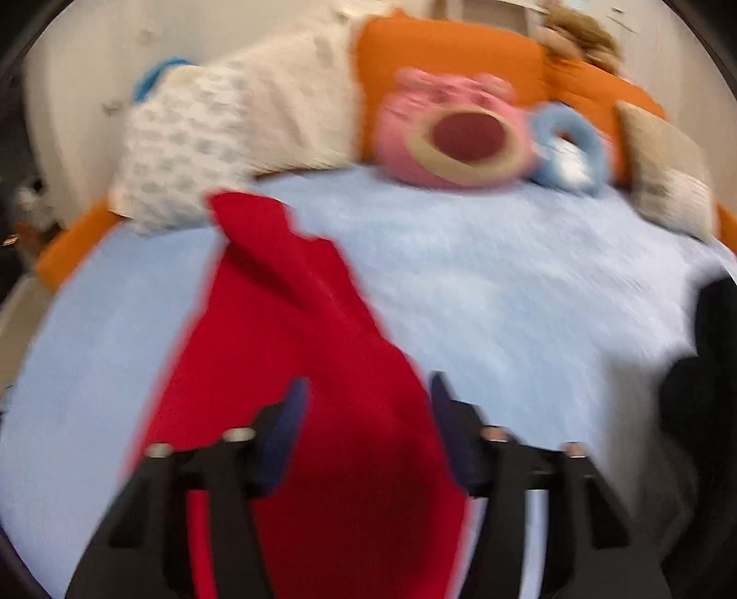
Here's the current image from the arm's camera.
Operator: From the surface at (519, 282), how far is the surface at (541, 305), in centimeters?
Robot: Best guess: 4.8 centimeters.
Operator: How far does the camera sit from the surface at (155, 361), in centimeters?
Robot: It's roughly 28.4 centimeters from the lens.
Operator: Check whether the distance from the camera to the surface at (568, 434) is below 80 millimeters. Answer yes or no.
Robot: no
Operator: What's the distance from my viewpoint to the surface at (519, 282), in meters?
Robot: It's roughly 0.311 meters from the lens.
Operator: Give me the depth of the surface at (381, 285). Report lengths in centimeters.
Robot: Around 33.4 centimeters.
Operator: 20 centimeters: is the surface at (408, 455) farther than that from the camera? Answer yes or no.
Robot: no
